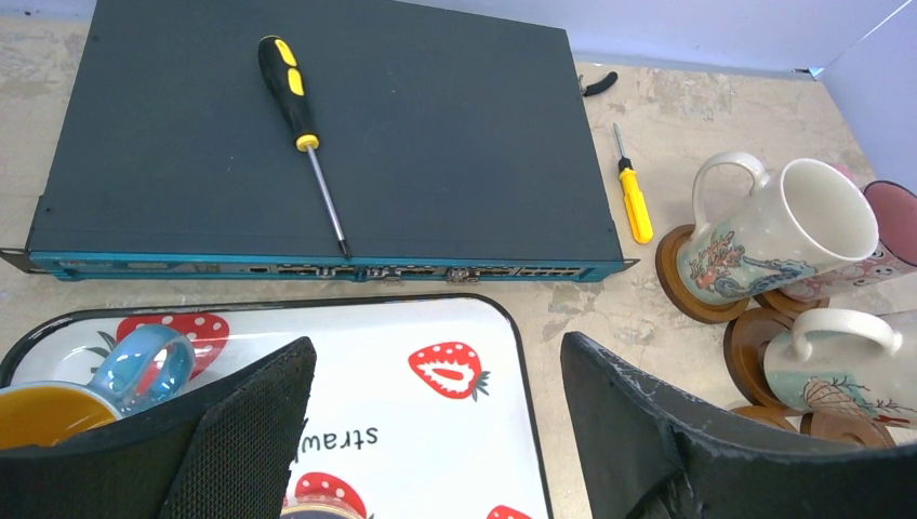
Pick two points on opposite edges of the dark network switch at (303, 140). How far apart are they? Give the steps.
Physical size ≈ 43.9 cm
Opposite edges: (59, 140), (593, 141)
Size in pixels = √((593 − 59)² + (141 − 140)²) = 534 px
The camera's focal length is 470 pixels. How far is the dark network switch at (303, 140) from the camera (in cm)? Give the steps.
Depth = focal length × physical size ÷ size in pixels = 470 × 43.9 ÷ 534 = 38.6 cm
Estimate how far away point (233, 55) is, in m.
0.390
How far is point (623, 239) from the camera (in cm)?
48.3
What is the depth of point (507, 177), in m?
0.419
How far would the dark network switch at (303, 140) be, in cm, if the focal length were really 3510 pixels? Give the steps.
Depth = focal length × physical size ÷ size in pixels = 3510 × 43.9 ÷ 534 = 288.6 cm
